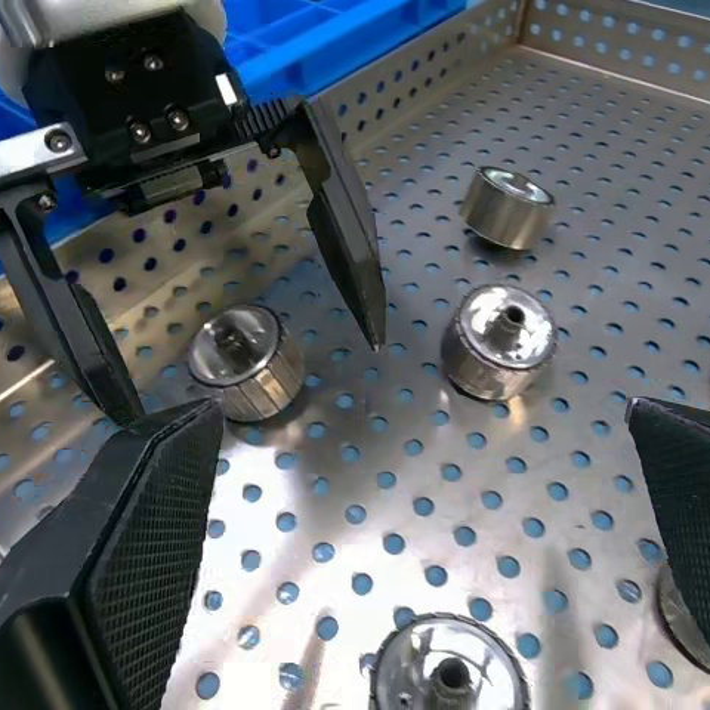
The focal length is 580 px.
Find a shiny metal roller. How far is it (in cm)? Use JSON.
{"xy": [505, 207], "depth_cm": 23.8}
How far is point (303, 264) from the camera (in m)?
0.26
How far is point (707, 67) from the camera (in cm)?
33.0
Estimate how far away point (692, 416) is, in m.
0.09
